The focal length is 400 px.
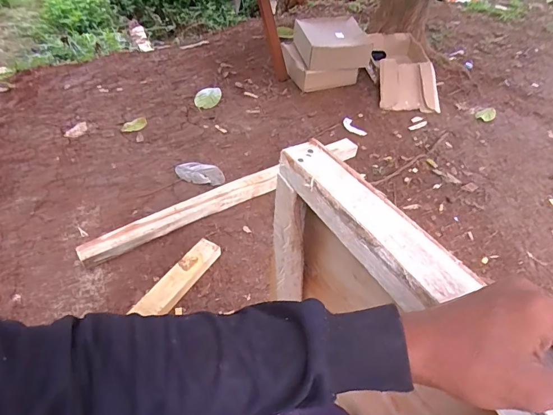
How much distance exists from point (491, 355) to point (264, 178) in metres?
0.941

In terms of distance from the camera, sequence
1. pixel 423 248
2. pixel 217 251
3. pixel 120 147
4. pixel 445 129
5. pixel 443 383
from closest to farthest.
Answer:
pixel 443 383 → pixel 423 248 → pixel 217 251 → pixel 120 147 → pixel 445 129

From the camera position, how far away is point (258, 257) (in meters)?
1.001

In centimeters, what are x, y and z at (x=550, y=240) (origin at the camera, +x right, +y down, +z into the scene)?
(76.4, 9.3, 110.6)

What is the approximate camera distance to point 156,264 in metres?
0.988

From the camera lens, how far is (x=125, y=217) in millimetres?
1093

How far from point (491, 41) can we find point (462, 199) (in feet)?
4.538

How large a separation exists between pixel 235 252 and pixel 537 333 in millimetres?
832

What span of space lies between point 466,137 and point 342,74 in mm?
548

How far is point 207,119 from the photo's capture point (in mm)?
1451

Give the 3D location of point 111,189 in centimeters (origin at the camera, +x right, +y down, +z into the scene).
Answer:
(-48.0, -5.3, 115.7)

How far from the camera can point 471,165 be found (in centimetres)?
133.1

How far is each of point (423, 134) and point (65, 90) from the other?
1367 millimetres

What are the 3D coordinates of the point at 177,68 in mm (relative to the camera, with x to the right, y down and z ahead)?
(-415, -584, 1661)

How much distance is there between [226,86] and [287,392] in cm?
150.1

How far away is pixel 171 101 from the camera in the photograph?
1514mm

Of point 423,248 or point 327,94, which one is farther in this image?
point 327,94

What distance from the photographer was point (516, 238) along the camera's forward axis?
1.103m

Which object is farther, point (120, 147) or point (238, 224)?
point (120, 147)

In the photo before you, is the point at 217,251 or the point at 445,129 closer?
the point at 217,251

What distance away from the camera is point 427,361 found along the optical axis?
256 mm

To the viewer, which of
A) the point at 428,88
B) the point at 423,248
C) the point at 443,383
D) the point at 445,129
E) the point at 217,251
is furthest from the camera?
the point at 428,88

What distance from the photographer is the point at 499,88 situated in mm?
1768
